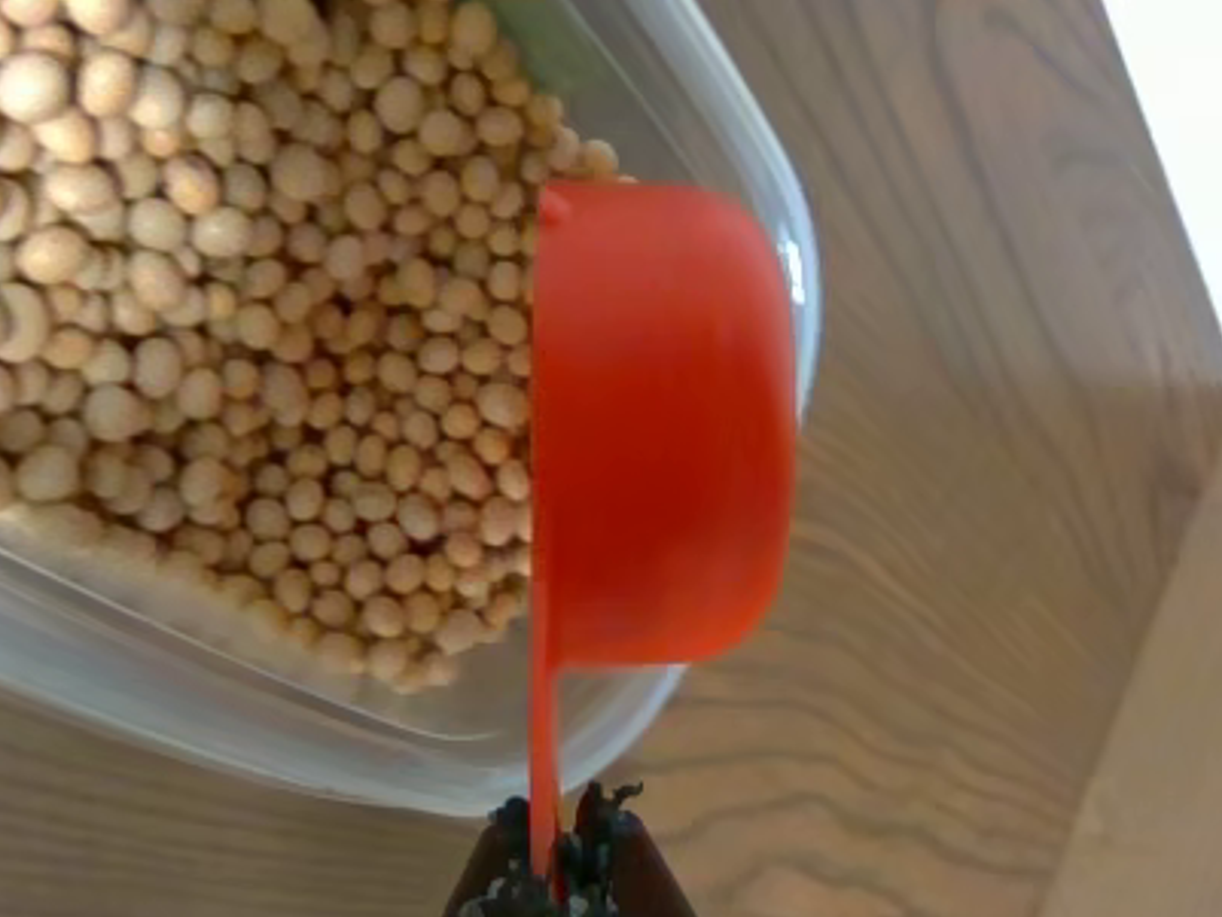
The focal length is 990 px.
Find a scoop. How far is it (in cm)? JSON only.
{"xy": [662, 333], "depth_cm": 9.8}
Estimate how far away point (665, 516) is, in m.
0.099
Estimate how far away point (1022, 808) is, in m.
0.477
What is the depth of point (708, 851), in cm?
31.4
